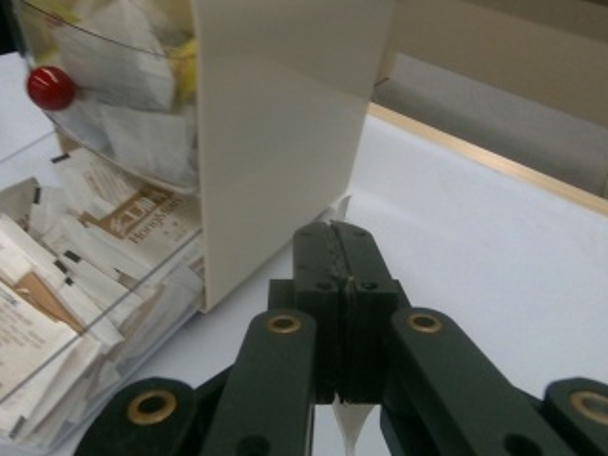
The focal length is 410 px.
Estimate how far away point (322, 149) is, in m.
0.250
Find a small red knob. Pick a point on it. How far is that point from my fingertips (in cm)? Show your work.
Where the fingertips would meet: pixel (322, 251), depth ~ 11.2 cm
Small red knob: pixel (52, 86), depth ~ 15.8 cm
Forward = object depth - fingertip depth = 15.8 - 11.2 = 4.6 cm
Right of the fingertips ~ -10.0 cm
Down from the fingertips ~ -6.1 cm
Total distance = sqrt(forward**2 + right**2 + down**2) = sqrt(4.6**2 + (-10.0)**2 + (-6.1)**2) = 12.6 cm
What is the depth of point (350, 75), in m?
0.230
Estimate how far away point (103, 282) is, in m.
0.196
